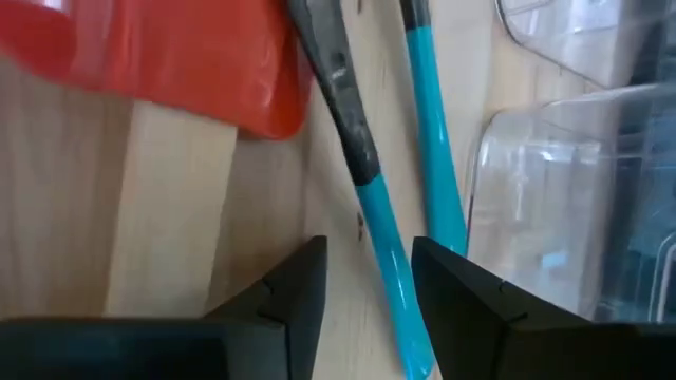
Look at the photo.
**Question:** What lateral correction lines the TCP up with the red spatula seen at <173, 53>?
**Answer:** Left: 4.1 cm

**Question:** How far off is the red spatula seen at <173, 53> from whoever took this picture?
**Answer:** Approximately 6.3 cm

